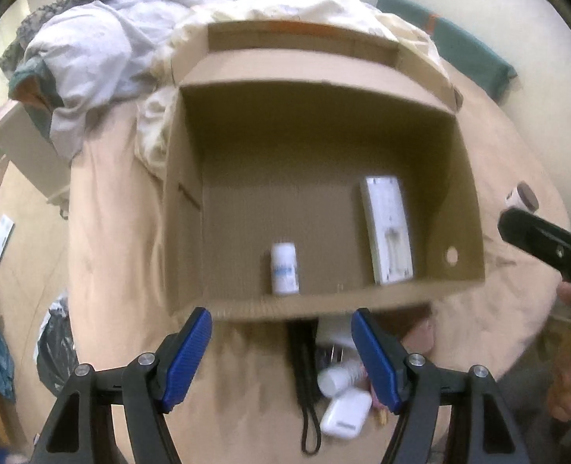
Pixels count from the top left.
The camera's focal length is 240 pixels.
How far into the scene is the surface at x=392, y=94, counting from the camera in m?

0.185 meters

Give me the range from the camera to the surface at x=179, y=111. I need it in m.

0.167 meters

What distance separates the surface at x=365, y=169 from the surface at x=438, y=323 in m?

0.212 meters

What distance separates the surface at x=404, y=250 from the camera in m?

0.252 meters

What's the distance to the surface at x=294, y=249 from the camera position in m?

0.238 meters

How far back from the lens is the surface at x=365, y=169 in m?

0.281 meters

